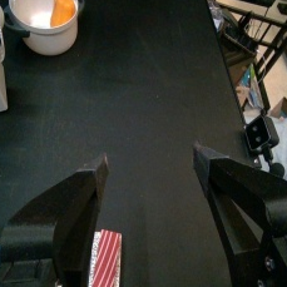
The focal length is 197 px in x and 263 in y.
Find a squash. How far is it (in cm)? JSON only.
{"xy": [63, 9], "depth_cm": 37.5}
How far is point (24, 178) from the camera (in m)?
0.28
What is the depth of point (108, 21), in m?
0.46
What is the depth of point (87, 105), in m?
0.35
